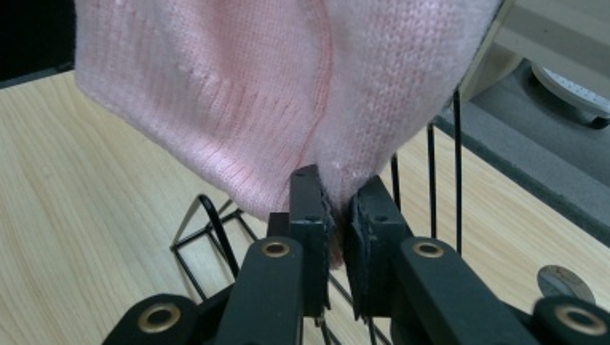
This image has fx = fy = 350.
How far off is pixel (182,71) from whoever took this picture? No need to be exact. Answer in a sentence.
The camera is 13 cm from pixel (182,71).
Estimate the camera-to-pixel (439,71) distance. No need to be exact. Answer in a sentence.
It's about 8 cm away.
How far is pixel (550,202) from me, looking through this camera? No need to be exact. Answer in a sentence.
The depth is 118 cm.
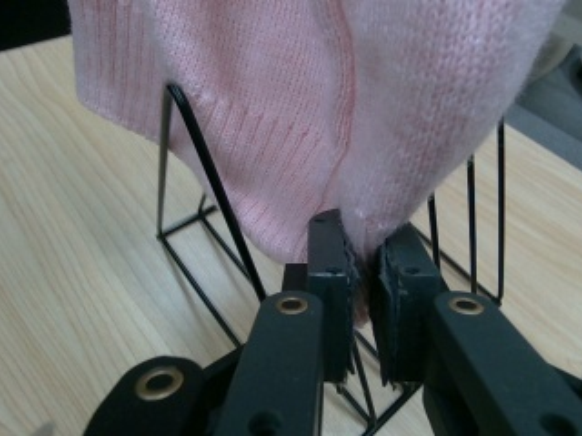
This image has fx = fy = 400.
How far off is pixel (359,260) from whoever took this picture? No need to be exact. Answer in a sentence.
The camera is 9 cm from pixel (359,260).
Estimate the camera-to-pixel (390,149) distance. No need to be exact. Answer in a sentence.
It's about 8 cm away.
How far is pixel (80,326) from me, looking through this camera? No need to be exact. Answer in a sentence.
The depth is 25 cm.
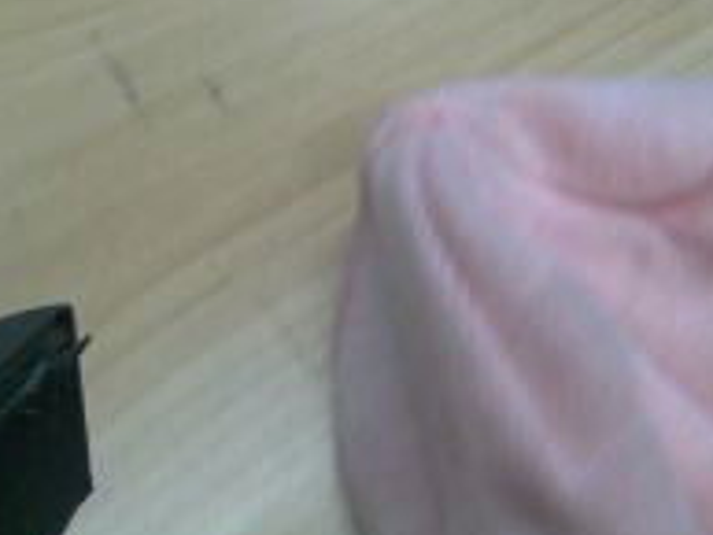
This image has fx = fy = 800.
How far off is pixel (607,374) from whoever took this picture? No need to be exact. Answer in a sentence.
The camera is 20 cm from pixel (607,374).
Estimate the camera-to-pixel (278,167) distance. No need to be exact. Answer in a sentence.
It's about 22 cm away.
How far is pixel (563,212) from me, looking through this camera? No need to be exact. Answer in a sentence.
The depth is 22 cm.
